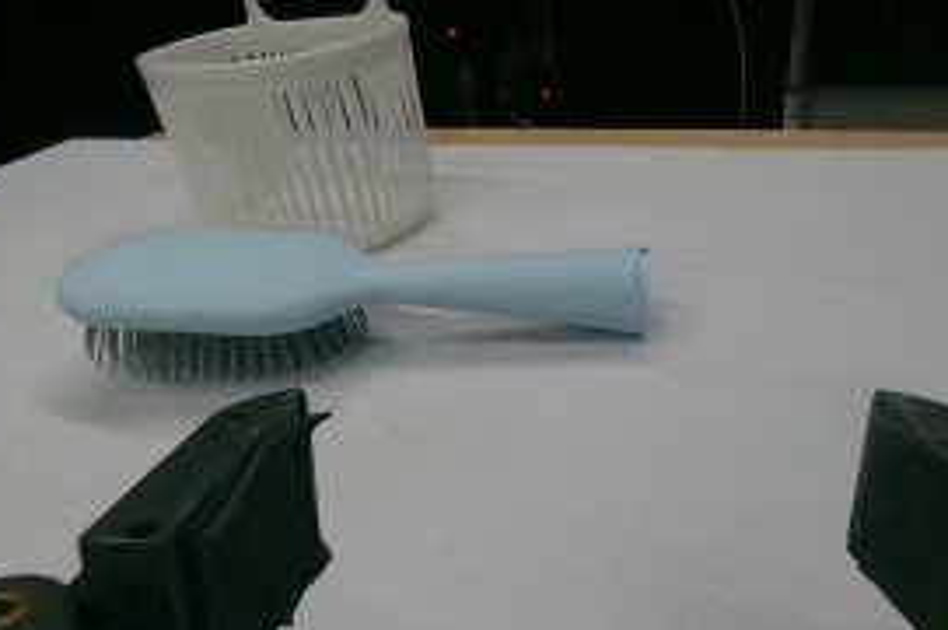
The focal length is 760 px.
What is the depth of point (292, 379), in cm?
28.1
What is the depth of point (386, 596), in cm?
19.2
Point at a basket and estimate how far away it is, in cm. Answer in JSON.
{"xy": [285, 96], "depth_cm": 31.7}
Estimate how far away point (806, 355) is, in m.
0.252
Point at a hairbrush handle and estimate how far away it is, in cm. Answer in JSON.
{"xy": [578, 288], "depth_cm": 26.2}
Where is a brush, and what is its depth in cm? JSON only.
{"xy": [208, 302], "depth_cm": 25.9}
